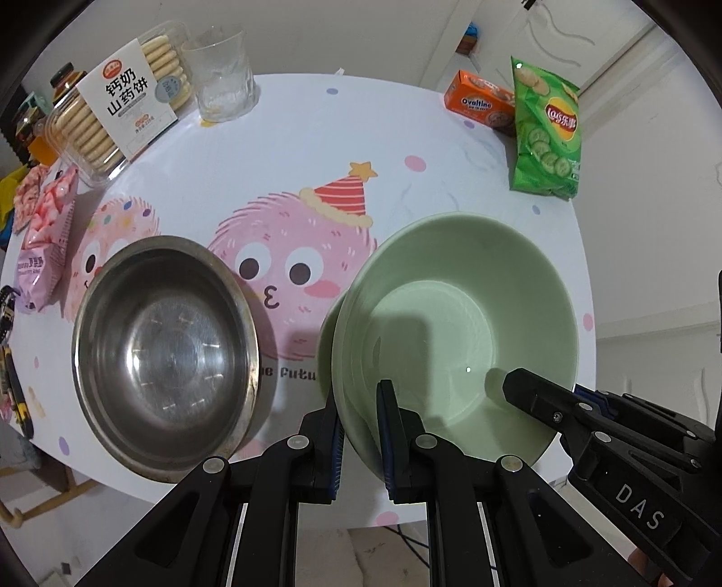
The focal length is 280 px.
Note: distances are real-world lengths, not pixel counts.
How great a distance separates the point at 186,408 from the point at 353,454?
0.149 metres

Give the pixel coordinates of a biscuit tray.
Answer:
[113,113]

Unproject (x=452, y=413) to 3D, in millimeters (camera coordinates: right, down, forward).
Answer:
(51, 54, 145)

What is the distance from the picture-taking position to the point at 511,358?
13.9cm

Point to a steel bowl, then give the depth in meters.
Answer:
[167, 357], 0.197 meters

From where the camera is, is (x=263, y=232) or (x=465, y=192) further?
(x=465, y=192)

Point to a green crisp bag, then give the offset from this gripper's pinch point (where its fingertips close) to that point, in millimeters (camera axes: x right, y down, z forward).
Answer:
(546, 136), offset (218, -249, 91)

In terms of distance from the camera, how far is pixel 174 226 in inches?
8.50

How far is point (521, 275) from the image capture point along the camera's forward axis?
0.118 m

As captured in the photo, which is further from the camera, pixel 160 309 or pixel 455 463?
pixel 160 309

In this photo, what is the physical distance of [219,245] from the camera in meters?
0.222

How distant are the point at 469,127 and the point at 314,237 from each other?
0.893ft

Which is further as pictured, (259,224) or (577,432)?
(259,224)

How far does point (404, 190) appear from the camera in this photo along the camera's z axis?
0.850 feet

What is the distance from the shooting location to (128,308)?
0.593 ft

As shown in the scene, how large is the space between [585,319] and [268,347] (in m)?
0.378

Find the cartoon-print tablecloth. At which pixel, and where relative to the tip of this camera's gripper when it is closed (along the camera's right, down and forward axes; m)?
(316, 149), offset (-0.048, -0.211, 0.121)

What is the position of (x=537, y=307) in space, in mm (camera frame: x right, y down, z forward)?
(87, -5, 119)

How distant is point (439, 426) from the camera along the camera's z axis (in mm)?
142

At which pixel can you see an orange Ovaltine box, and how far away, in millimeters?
(479, 104), 267 millimeters

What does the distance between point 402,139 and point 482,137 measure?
4.95 inches

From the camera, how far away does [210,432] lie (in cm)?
18.3

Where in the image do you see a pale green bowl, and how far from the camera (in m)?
(451, 316), 0.149 m
